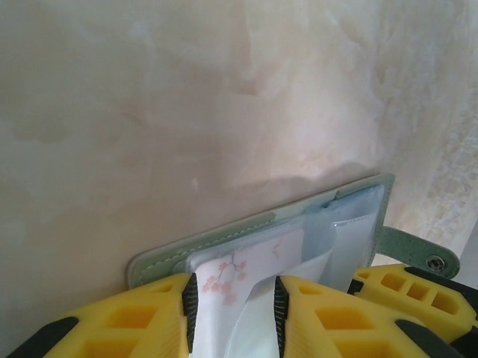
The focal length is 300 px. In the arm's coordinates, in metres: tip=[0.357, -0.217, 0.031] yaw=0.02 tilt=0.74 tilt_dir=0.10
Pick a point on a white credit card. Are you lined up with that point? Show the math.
White credit card: pixel (246, 265)
Going straight down, the gripper lands at: (213, 270)
Gap right in the image ≈ 0.015 m
Gap up in the image ≈ -0.005 m
Image right, in the arm's axes = (cos(yaw), sin(yaw)) = (cos(0.02), sin(0.02)) = (1.000, 0.020)
Image up, in the arm's axes = (-sin(yaw), cos(yaw)) = (-0.020, 1.000)
Move = gap right × image right + gap up × image up = 0.015 × (1.000, 0.020) + (-0.005) × (-0.020, 1.000) = (0.015, -0.005) m
Goal = tip + move = (0.357, -0.217) + (0.015, -0.005) = (0.372, -0.222) m
Distance to move = √(0.015² + (-0.005)²) = 0.016 m
Lined up (within 0.02 m)? 0.016 < 0.02, so yes
